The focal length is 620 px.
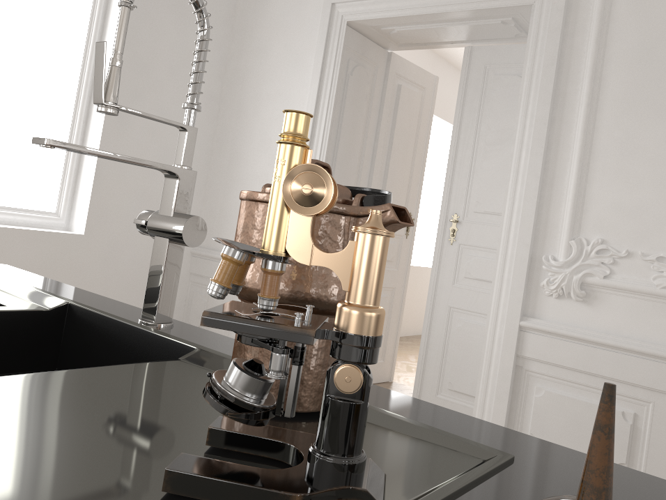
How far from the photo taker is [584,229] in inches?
115

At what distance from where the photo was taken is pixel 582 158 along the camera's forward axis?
9.56ft

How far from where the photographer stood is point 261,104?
4212 mm

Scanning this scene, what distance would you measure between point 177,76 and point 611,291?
300 cm

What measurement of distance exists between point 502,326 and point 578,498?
2.80 meters

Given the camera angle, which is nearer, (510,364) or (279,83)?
(510,364)

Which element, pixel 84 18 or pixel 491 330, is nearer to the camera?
pixel 491 330

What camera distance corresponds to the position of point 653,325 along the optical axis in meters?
2.73

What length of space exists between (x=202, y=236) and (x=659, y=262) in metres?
2.36

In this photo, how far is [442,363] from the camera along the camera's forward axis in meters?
3.92

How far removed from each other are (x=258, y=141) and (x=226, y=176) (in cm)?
37

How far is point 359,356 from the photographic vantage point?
480 mm

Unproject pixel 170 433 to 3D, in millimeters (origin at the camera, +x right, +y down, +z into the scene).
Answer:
(-147, 165, 574)

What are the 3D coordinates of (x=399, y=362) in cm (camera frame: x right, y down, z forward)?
(60, 101, 562)

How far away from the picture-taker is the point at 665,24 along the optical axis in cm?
275

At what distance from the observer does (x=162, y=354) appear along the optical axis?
3.10ft

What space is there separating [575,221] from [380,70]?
1936mm

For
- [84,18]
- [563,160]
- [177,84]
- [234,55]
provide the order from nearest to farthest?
[563,160]
[84,18]
[177,84]
[234,55]

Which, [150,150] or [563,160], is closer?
[563,160]

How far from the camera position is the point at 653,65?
2770 millimetres

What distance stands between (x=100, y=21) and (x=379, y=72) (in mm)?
1861

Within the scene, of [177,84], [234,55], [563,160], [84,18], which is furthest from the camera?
[234,55]

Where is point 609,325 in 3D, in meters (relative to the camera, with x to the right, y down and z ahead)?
(1.26, 0.34, 2.83)
